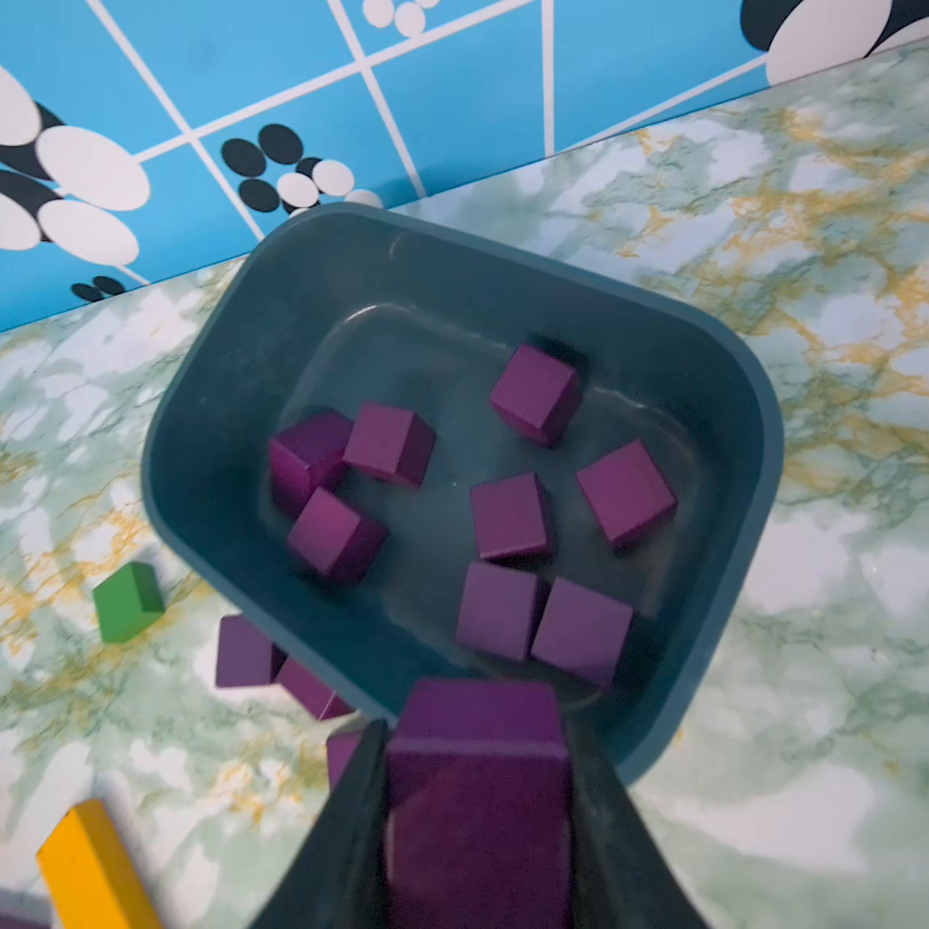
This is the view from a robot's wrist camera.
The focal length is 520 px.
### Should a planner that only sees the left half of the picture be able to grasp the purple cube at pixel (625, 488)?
No.

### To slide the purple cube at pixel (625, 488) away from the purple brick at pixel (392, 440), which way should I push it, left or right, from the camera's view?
Right.

